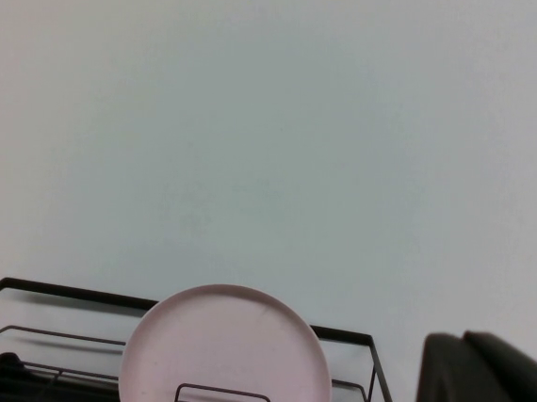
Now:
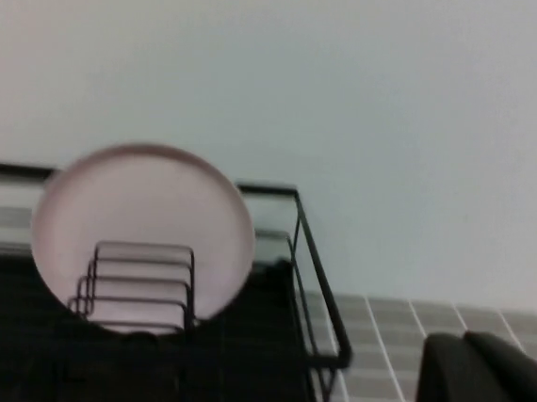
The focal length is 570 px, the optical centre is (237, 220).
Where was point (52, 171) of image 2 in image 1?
[143, 305]
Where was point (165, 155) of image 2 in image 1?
[249, 300]
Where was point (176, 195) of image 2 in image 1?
[257, 338]
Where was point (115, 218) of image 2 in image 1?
[197, 357]
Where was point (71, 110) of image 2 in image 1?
[164, 252]
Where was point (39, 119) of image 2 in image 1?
[134, 258]
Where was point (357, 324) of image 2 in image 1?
out of view
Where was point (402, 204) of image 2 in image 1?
hidden
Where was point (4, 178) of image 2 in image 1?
[95, 310]
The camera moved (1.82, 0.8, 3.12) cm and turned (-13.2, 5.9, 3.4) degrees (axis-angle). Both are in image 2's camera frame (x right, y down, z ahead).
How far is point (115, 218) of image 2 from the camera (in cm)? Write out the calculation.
Match in image 1: (197, 357)
Lens distortion: small
Without the rotation = (197, 357) rotated by (13.2, -5.9, -3.4) degrees = (143, 228)
Parallax in x = 143 - 115 = 28 px
Pixels from centre = 143 - 237 = -94 px
Depth = (focal length · move right - pixels from centre · move ahead) / parallax = (570 · 1.82 - (-94) · 3.12) / 28 = (1037.4 - (-293.28)) / 28 = 1330.68 / 28 = 47.5 cm
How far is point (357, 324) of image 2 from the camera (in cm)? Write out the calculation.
Match in image 1: out of view, so can't triangulate
Depth ≈ 50.7 cm
